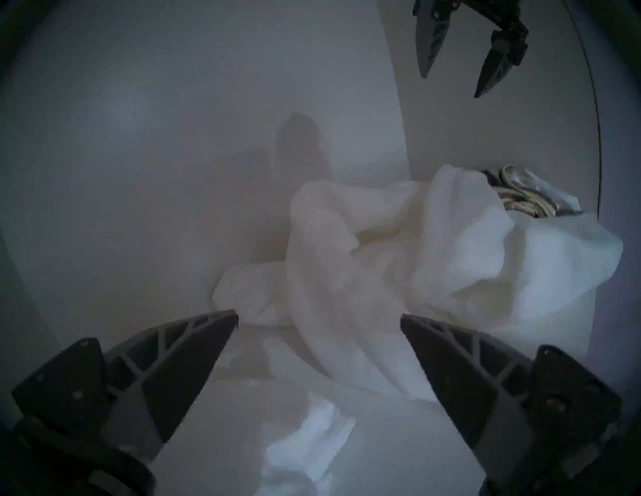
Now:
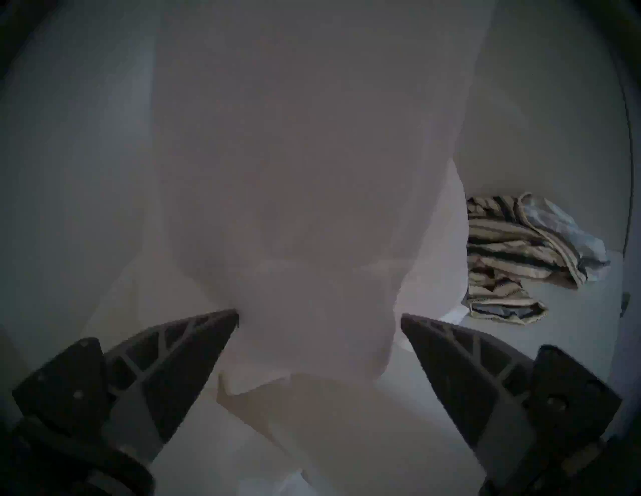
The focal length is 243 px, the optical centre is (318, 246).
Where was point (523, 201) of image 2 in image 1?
[506, 170]
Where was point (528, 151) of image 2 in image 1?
[509, 131]
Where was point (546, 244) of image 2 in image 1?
[528, 200]
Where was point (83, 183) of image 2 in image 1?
[132, 137]
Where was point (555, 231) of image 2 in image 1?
[535, 189]
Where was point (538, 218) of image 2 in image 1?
[520, 181]
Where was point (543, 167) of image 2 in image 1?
[522, 144]
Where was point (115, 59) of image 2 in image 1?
[166, 33]
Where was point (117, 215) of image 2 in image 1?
[163, 170]
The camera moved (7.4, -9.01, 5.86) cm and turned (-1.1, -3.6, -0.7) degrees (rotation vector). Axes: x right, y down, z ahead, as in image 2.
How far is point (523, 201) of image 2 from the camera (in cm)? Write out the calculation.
In image 1: (506, 170)
Lens distortion: too large to triangulate
Depth ≈ 41.5 cm
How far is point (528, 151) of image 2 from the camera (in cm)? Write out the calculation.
In image 1: (509, 131)
Lens distortion: too large to triangulate
Depth ≈ 42.1 cm
